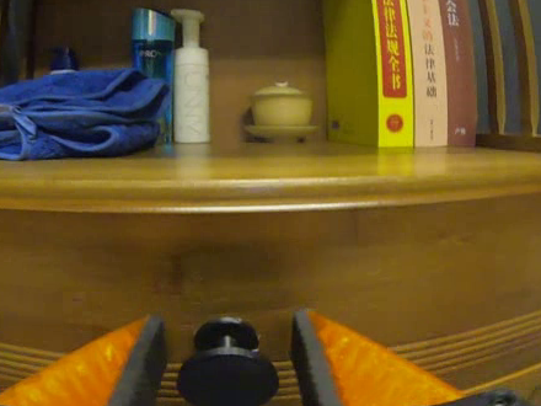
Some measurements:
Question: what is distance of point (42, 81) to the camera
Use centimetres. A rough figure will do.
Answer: 33 centimetres

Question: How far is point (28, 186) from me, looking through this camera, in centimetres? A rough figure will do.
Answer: 16 centimetres

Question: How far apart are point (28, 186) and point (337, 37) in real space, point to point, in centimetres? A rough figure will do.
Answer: 45 centimetres

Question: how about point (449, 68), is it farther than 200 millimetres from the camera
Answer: yes

